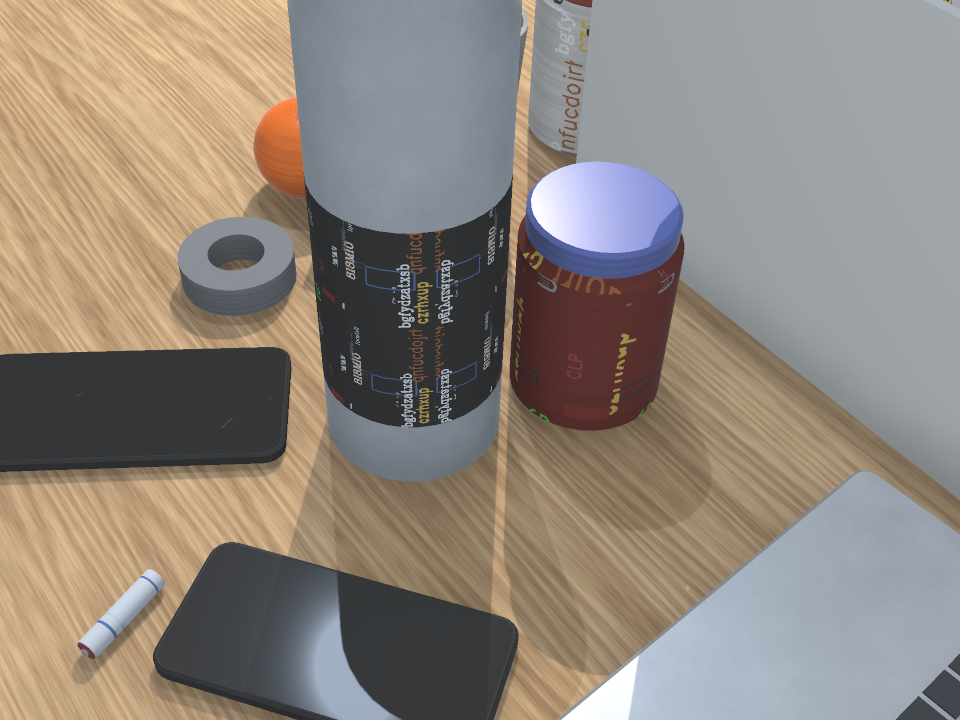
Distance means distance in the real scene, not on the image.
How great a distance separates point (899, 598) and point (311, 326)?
33.2cm

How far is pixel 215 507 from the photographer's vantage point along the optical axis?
56.1 centimetres

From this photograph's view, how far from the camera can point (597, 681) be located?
501mm

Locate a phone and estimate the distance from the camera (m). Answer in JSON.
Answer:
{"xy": [332, 643], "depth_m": 0.501}

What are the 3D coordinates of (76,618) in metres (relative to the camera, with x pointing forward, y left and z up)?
(0.516, 0.177, -0.113)

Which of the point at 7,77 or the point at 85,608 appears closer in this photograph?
the point at 85,608

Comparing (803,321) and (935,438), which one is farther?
(803,321)

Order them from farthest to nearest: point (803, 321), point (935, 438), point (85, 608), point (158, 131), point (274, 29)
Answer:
point (274, 29), point (158, 131), point (803, 321), point (935, 438), point (85, 608)

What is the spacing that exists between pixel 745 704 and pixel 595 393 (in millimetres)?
164

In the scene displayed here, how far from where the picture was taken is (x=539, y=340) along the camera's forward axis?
0.565 metres

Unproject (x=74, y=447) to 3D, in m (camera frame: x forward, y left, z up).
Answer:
(0.574, 0.198, -0.043)

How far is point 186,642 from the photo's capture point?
1.639 ft

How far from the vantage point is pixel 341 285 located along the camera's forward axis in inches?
19.60

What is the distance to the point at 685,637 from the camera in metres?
0.503

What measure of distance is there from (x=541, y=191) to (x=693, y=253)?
0.496 feet

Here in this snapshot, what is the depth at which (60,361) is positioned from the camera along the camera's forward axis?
61.6 centimetres

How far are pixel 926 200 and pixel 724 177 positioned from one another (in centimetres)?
12.5

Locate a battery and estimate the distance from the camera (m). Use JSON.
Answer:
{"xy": [120, 614], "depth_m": 0.507}

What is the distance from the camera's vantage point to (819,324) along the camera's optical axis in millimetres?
606
